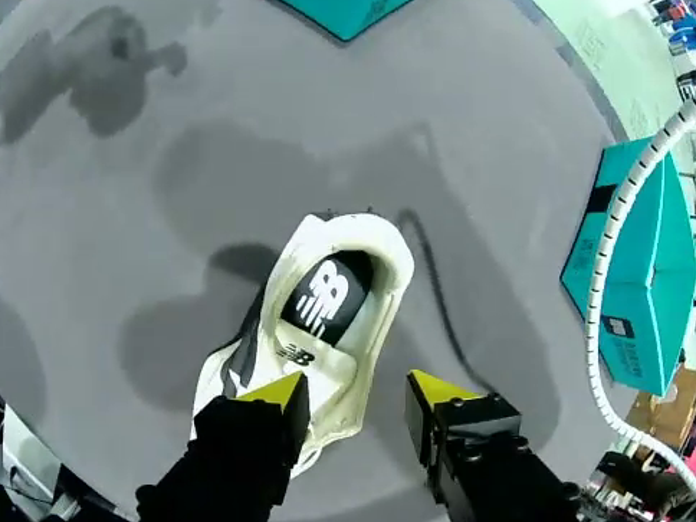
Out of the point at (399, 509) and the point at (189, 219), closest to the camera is the point at (189, 219).
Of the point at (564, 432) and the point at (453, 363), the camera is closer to the point at (453, 363).
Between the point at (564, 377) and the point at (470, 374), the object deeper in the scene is the point at (564, 377).
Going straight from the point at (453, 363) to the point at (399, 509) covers 22 cm.
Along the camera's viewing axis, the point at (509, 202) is 32 cm out.
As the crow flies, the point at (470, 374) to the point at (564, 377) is 21 cm.
